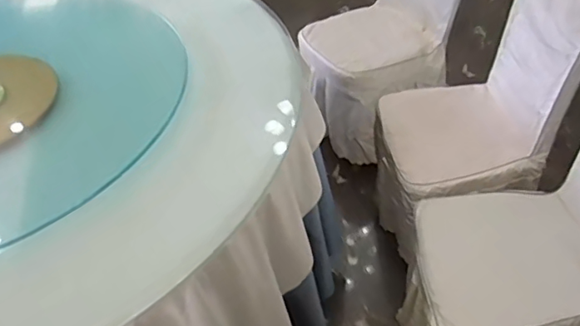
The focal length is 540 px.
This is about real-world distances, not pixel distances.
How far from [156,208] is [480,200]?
82.6cm

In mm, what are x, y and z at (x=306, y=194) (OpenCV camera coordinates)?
(45, 77, 1337)

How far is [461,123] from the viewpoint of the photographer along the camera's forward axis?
1.643 meters

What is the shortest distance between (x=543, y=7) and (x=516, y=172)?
450 millimetres

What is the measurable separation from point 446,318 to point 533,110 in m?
0.643

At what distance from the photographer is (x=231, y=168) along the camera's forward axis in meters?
1.327

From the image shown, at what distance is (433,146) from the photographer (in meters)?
1.668

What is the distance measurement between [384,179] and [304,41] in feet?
2.250

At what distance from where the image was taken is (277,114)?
128.3 cm

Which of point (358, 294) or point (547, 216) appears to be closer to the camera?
point (547, 216)

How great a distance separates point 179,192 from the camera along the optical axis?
1326 millimetres

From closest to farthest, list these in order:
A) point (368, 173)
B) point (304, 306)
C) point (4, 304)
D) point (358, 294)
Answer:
point (4, 304) < point (304, 306) < point (358, 294) < point (368, 173)

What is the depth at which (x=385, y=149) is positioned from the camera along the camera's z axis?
1.646 metres

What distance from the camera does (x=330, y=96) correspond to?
6.476 ft

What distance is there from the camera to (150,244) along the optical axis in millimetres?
1317

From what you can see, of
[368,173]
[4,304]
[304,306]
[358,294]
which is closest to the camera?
[4,304]

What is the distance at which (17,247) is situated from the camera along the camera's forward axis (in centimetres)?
124.5

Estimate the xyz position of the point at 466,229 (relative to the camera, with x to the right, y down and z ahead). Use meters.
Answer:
(0.463, 0.176, 1.372)

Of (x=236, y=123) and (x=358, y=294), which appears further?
(x=358, y=294)

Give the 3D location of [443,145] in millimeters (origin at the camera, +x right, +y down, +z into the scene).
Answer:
(484, -54, 1661)

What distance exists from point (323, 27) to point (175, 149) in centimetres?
97.6

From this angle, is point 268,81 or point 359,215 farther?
point 359,215

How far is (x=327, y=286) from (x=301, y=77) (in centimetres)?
62.4
